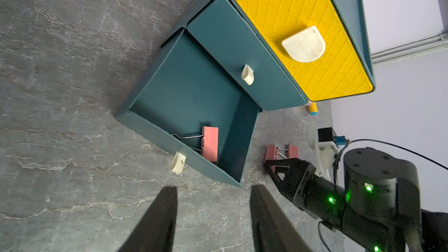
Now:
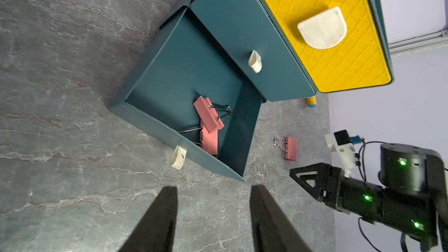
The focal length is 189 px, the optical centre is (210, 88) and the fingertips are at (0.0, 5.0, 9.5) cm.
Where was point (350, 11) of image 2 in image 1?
[327, 29]
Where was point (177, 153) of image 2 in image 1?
[176, 159]
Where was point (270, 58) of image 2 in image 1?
[262, 71]
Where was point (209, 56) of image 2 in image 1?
[208, 70]
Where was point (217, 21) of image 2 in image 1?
[211, 40]
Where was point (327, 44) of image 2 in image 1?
[310, 58]
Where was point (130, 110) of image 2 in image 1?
[134, 118]
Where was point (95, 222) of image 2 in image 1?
[103, 227]
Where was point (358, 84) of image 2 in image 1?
[344, 92]
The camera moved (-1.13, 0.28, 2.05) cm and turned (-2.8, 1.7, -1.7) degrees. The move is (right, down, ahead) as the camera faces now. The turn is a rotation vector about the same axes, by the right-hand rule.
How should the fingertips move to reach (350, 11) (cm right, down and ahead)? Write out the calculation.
In image 1: (327, 29)
Lens distortion: small
Without the rotation = (327, 29) rotated by (2.8, -1.7, 1.7) degrees = (323, 23)
Parallax in x = 323 - 350 = -27 px
Pixels from centre = 323 - 210 = 113 px
Depth = (focal length * move right - pixels from centre * move ahead) / parallax = (189 * (-1.13) - 113 * 2.05) / (-27) = (-213.57 - 231.65) / (-27) = -445.22 / (-27) = 16.5 cm
Right of the camera ≈ 12.3 cm
Down from the camera ≈ -6.3 cm
Offset = (right, down, depth) - fingertips = (12.3, -6.3, 16.5) - (0.0, 5.0, 9.5) = (12.3, -11.3, 7.0) cm
Is that point where the fingertips would close? no
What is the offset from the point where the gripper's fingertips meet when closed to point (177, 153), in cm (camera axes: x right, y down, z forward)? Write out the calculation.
In image 1: (176, 159)
Lens distortion: small
Without the rotation = (176, 159) rotated by (2.8, -1.7, 1.7) degrees = (169, 148)
Parallax in x = 169 - 177 = -8 px, too small to triangulate
Depth by eye ≈ 22.0 cm
Right of the camera ≈ -3.9 cm
Down from the camera ≈ 7.1 cm
Offset = (right, down, depth) - fingertips = (-3.9, 7.1, 22.0) - (0.0, 5.0, 9.5) = (-3.9, 2.1, 12.5) cm
Is that point where the fingertips would close? no
